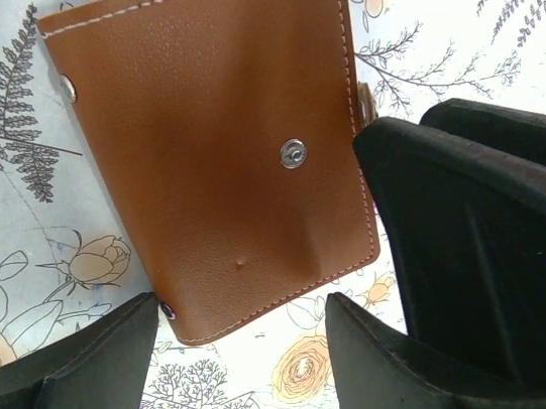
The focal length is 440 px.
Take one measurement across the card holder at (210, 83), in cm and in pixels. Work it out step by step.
Real size ≈ 7.9 cm
Edges: (108, 188), (356, 81)
Size in pixels = √((356 - 108)² + (188 - 81)²) = 270 px
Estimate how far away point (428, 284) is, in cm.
10.6
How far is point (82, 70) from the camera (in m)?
0.105
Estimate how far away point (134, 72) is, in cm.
10.8
